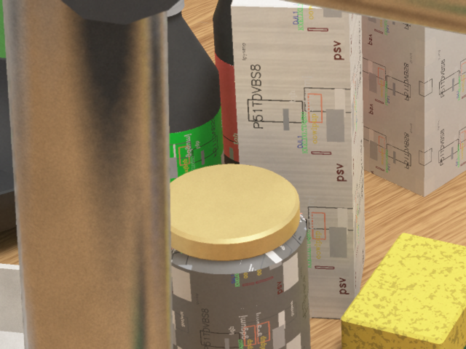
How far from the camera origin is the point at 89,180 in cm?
80.7

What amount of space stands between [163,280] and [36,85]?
0.367ft

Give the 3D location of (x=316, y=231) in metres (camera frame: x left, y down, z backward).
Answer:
(-0.052, 0.035, -1.249)

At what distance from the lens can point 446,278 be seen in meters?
1.25

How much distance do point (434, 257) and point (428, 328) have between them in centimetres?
7.4

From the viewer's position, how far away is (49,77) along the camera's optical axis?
2.579 feet

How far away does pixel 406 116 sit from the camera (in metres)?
1.38

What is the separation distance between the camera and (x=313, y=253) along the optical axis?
4.128 ft

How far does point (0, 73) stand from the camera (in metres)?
1.47

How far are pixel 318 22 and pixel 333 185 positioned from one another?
0.11m

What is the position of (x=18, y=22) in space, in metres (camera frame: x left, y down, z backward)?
(0.083, -0.059, -0.784)

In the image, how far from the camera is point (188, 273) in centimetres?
113.6

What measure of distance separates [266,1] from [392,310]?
0.672ft

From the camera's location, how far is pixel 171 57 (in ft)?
4.05

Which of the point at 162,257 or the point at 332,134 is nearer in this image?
the point at 162,257

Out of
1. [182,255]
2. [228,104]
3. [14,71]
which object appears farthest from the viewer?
[228,104]

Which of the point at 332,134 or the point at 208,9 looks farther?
the point at 208,9
